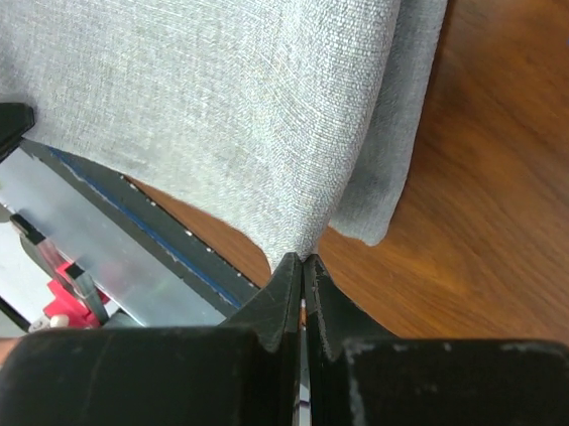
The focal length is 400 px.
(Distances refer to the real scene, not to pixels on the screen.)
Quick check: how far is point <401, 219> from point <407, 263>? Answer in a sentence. The estimated distance from point <407, 263> to point <401, 219> is 3.0 centimeters.
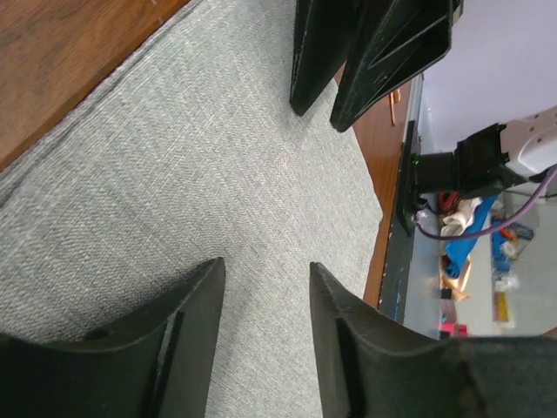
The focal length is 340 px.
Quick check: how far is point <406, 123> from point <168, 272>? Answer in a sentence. The estimated distance from point <168, 272> to point <406, 123> is 53.2 centimeters.
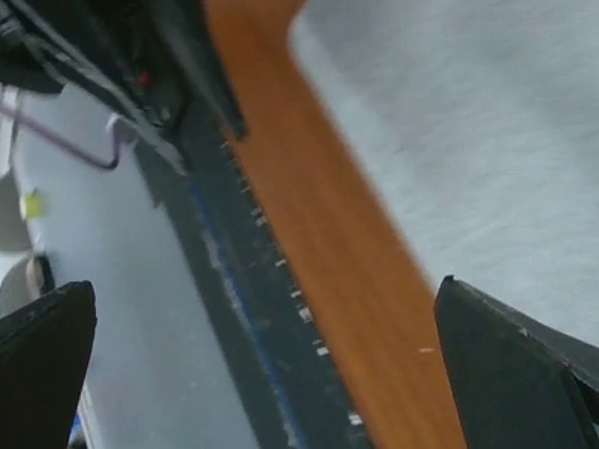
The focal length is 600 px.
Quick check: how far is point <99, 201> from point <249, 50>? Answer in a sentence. The estimated distance from point <249, 50> to point <99, 201> is 33.8 centimeters.
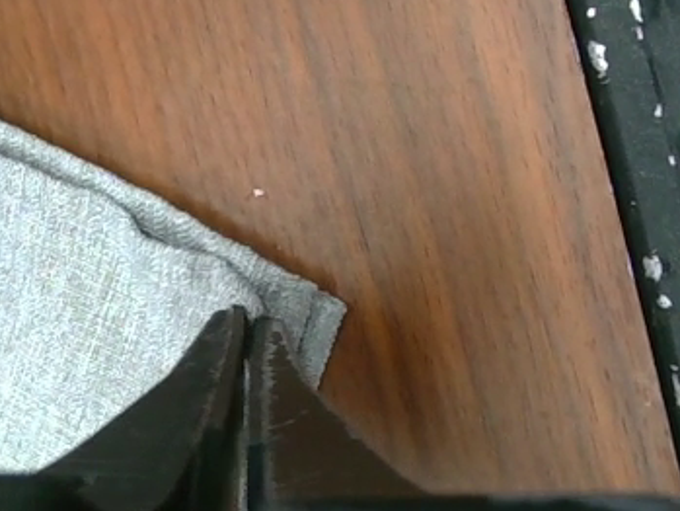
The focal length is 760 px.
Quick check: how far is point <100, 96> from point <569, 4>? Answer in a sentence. The estimated distance from point <569, 4> to point <100, 96> is 10.4 centimeters.
